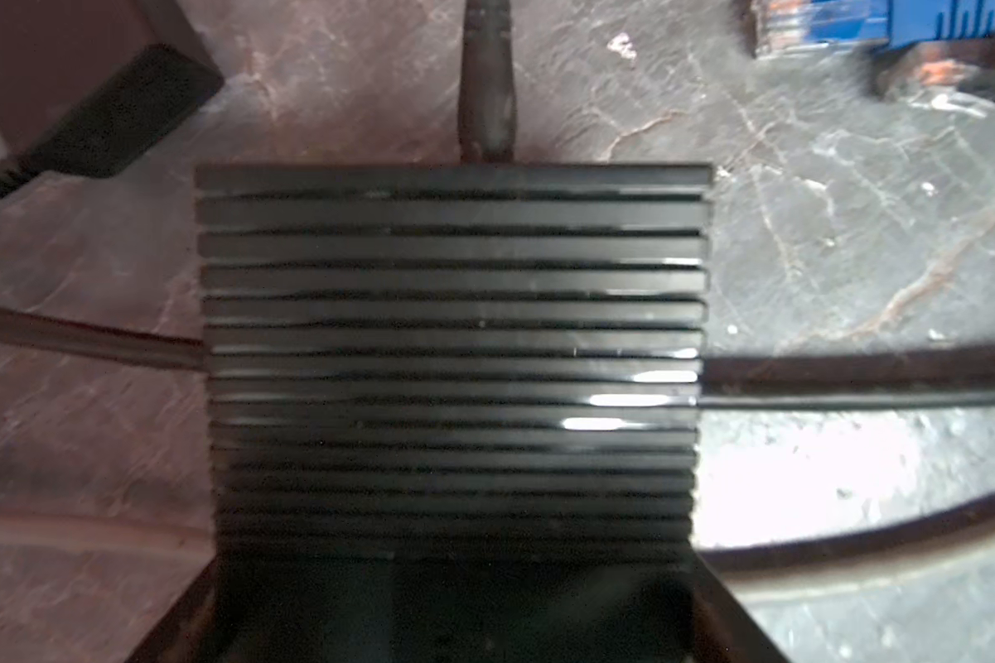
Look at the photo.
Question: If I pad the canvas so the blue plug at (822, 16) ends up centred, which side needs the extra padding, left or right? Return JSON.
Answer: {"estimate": "right"}

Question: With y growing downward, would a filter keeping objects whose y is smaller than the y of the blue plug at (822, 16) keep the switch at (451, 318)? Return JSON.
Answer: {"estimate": "no"}

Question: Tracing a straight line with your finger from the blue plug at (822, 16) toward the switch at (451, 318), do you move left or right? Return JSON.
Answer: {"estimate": "left"}

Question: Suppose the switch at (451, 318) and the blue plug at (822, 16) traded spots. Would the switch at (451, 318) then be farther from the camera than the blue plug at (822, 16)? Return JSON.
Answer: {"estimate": "yes"}

